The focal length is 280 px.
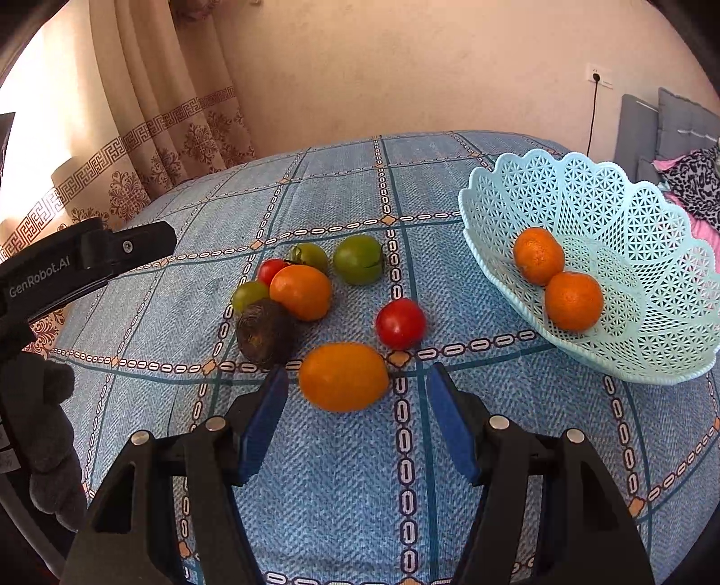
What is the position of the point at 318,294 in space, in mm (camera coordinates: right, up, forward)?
(-23, 2, 164)

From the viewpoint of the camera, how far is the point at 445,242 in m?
0.209

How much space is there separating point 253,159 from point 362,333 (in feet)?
3.586

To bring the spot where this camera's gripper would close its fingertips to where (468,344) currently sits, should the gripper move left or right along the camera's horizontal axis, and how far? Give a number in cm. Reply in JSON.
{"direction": "right", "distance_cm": 6.3}

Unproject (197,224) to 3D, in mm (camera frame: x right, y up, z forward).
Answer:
(-199, 91, 296)

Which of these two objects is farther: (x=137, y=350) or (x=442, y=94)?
(x=442, y=94)

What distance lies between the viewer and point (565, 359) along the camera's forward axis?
4.98 inches

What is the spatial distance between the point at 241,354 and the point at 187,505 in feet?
0.360

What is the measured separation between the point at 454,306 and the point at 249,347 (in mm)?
129

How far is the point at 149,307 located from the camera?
21.8 cm

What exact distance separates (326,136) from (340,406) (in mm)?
1097

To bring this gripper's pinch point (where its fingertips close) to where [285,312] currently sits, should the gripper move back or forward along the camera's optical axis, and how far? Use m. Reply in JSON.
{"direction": "forward", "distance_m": 0.029}

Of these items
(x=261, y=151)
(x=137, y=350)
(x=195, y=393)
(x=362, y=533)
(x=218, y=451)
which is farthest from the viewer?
(x=261, y=151)

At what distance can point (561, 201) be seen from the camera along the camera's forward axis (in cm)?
18.7

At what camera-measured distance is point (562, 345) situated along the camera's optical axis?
0.278 feet

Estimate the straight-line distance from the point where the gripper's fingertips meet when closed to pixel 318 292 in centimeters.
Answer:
5.8

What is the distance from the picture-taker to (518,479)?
0.049 m

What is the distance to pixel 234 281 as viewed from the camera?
0.223m

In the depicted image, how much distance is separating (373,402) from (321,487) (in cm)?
5.2

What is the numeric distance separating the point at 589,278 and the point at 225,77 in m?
1.169

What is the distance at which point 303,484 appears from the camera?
114 millimetres

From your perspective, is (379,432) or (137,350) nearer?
(379,432)

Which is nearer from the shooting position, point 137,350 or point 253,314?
point 253,314

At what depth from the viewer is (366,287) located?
0.632 ft

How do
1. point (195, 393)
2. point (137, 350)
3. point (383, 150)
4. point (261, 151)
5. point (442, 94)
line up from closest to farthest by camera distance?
point (195, 393)
point (137, 350)
point (383, 150)
point (442, 94)
point (261, 151)

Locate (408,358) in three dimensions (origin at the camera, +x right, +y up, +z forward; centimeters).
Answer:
(2.9, -3.5, 15.3)

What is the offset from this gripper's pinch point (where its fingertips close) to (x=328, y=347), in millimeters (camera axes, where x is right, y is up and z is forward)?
(-15, 12, 3)
